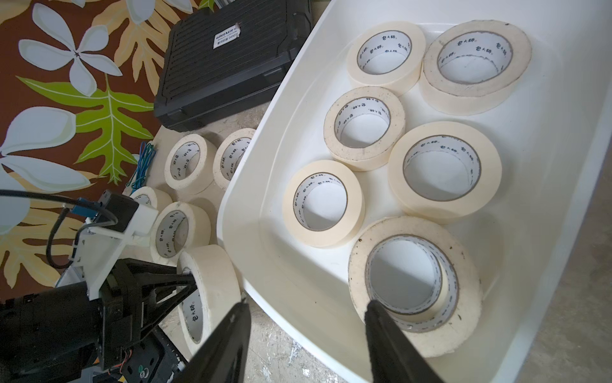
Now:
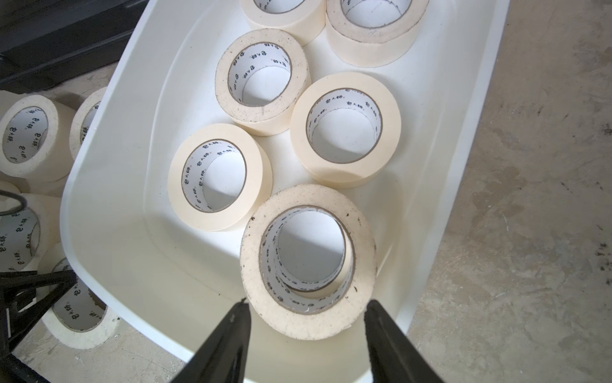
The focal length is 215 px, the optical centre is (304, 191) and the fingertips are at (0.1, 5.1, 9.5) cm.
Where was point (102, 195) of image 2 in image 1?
[240, 208]
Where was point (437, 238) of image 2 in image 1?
[553, 282]
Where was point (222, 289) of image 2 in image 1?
[317, 298]
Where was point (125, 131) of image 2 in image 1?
[259, 163]
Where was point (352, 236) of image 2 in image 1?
[456, 268]
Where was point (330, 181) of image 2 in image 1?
[426, 216]
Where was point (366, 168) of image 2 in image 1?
[464, 207]
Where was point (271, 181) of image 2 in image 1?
[364, 211]
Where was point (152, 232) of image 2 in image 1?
[263, 241]
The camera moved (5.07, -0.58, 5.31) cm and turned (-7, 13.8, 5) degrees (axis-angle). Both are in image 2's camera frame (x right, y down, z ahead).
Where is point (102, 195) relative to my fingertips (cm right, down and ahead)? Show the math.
Same point in image 1: (240, 208)
Lens distortion: small
Without the rotation = (240, 208) rotated by (7, -13.8, -5) degrees = (179, 191)
Shift in x = 179 − 102 = 77 px
Pixels from centre = 179 − 304 = -125 px
Depth = (focal length × move right − pixels from centre × move ahead) / shift = (215 × 5.07 − (-125) × 5.31) / 77 = (1090.05 − (-663.75)) / 77 = 1753.8 / 77 = 22.8 cm
Right of the camera = (x − centre x) × depth / focal length = (102 − 304) × 22.8 / 215 = -21.4 cm
Down from the camera = (y − centre y) × depth / focal length = (195 − 191) × 22.8 / 215 = 0.4 cm
From the fingertips = (right, down, depth) − fingertips = (-21.4, 0.4, 22.8) − (0.1, 5.1, 9.5) = (-21.5, -4.7, 13.3) cm
Between the fingers? no
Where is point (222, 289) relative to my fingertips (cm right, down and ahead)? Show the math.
Same point in image 1: (317, 298)
Lens distortion: small
Without the rotation = (317, 298) rotated by (7, -13.8, -5) degrees = (273, 268)
Shift in x = 273 − 222 = 51 px
Pixels from centre = 273 − 304 = -31 px
Depth = (focal length × move right − pixels from centre × move ahead) / shift = (215 × 5.07 − (-31) × 5.31) / 51 = (1090.05 − (-164.61)) / 51 = 1254.66 / 51 = 24.6 cm
Right of the camera ≈ -9.5 cm
Down from the camera ≈ 10.5 cm
From the fingertips = (right, down, depth) − fingertips = (-9.5, 10.5, 24.6) − (0.1, 5.1, 9.5) = (-9.6, 5.4, 15.1) cm
Between the fingers? no
